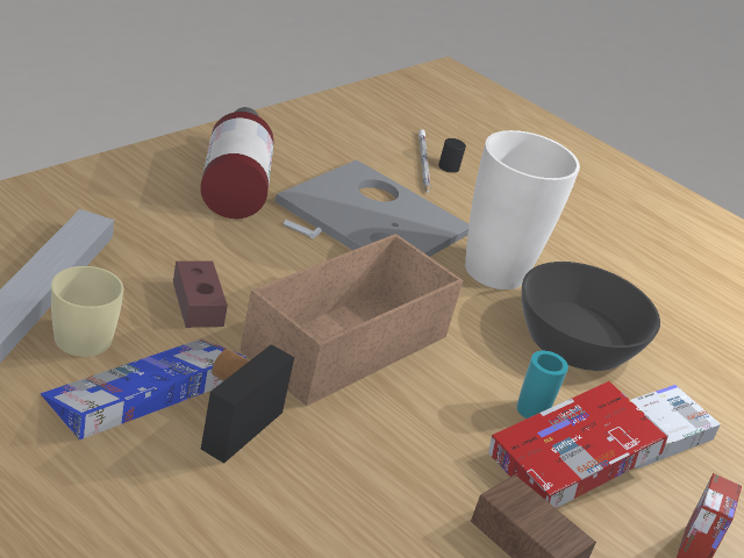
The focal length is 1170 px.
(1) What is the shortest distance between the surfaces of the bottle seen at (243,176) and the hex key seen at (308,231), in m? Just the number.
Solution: 0.03
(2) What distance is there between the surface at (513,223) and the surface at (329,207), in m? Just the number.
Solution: 0.20
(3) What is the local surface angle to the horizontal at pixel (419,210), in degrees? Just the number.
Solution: 0
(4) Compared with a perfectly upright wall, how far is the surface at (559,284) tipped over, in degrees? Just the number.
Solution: 24
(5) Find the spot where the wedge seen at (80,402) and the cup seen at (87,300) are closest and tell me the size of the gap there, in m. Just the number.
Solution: 0.02
